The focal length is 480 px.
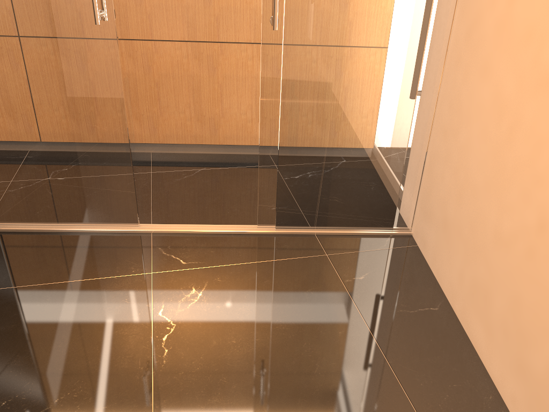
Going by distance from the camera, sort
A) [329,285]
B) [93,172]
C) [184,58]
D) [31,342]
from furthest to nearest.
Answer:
[184,58] > [93,172] > [329,285] > [31,342]

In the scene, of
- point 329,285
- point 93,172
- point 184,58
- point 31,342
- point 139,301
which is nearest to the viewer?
point 31,342

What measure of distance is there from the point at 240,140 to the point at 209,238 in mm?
1335

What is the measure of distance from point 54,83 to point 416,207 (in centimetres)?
220

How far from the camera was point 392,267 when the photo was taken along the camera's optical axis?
2707 millimetres

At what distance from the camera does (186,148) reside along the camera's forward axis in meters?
4.08

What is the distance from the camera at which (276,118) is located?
2668mm

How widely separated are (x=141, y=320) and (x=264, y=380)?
26.7 inches

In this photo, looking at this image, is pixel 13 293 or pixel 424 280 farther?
pixel 424 280

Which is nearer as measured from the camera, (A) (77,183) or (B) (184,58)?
(A) (77,183)

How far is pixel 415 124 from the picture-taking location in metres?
2.69

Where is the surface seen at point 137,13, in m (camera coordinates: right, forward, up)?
(-1.01, 3.50, 1.42)

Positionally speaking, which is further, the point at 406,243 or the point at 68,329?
the point at 406,243

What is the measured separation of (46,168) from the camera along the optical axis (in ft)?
9.05

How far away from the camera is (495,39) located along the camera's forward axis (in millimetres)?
2021

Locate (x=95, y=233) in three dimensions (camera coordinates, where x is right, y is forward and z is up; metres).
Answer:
(-1.10, 2.92, -0.17)

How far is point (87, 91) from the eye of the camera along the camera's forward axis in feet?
8.38

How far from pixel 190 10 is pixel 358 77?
162 centimetres

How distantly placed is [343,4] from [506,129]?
102 cm

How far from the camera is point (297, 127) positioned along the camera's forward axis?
8.75ft

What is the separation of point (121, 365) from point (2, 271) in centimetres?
103

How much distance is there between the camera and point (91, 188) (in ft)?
9.28

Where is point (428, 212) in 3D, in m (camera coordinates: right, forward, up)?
(0.89, 2.76, -0.04)
